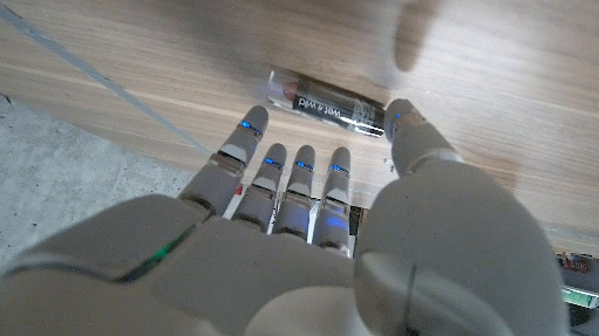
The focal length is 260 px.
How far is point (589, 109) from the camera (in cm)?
13.5
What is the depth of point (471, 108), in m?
0.155
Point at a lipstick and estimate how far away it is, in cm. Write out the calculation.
Pixel: (324, 104)
Edge pixels: (321, 120), (332, 86)
Size in pixels = sqrt((332 - 321)^2 + (120 - 86)^2) = 36 px
True size: about 2.1 cm
Distance = focal length * true size / size in pixels = 260 * 2.1 / 36 = 15.2 cm
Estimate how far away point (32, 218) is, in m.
0.393
